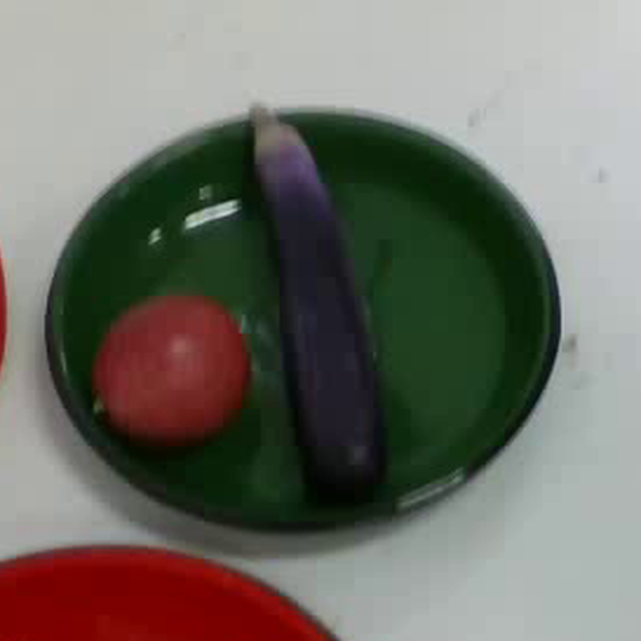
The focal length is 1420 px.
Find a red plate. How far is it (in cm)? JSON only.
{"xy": [69, 639], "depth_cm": 55.3}
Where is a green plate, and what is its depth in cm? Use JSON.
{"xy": [444, 250], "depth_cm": 64.5}
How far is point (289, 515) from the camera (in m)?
0.57
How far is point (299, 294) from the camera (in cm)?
59.5
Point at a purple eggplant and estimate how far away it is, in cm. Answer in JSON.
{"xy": [325, 332], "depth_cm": 58.3}
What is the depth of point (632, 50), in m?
0.71
